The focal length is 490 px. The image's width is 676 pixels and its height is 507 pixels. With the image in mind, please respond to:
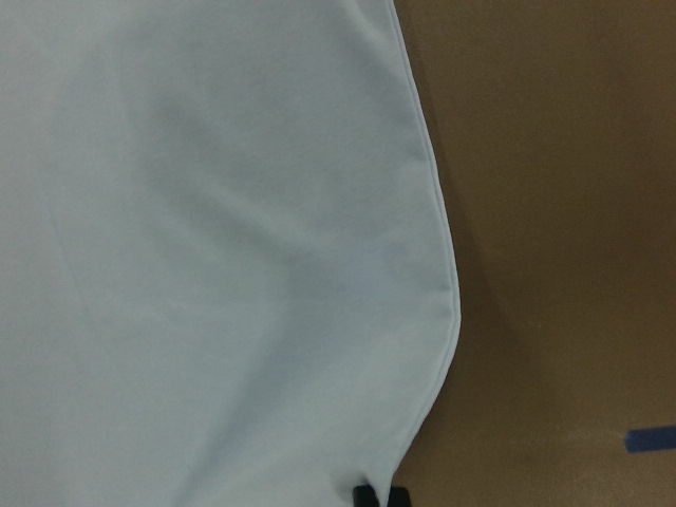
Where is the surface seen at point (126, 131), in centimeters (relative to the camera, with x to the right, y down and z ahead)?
(-10.7, -6.0, 24.5)

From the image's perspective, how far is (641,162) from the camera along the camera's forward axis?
0.208 meters

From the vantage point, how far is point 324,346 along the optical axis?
0.232m

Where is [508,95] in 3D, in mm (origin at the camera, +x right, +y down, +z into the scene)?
(75, -69, 215)

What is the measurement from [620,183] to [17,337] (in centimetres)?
30.7

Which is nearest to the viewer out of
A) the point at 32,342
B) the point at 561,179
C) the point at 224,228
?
the point at 561,179

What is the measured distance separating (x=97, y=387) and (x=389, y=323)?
0.512 feet

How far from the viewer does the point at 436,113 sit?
22.1 centimetres

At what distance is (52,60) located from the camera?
0.250m

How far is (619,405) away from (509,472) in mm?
57

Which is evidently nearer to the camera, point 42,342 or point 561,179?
point 561,179

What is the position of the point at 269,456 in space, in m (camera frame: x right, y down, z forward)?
(-0.034, 0.100, 0.239)

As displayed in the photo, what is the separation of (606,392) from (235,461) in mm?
177

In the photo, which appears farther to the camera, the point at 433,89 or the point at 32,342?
the point at 32,342

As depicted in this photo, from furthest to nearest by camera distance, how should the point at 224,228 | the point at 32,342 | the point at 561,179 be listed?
1. the point at 32,342
2. the point at 224,228
3. the point at 561,179

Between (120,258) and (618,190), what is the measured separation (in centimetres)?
23.6

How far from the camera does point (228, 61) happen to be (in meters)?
0.235

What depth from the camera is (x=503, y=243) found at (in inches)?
8.59

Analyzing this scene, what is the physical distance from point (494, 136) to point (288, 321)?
12.7cm

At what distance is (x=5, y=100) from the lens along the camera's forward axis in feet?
0.840

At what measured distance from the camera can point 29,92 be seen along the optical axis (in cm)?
25.3

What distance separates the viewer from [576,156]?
212mm
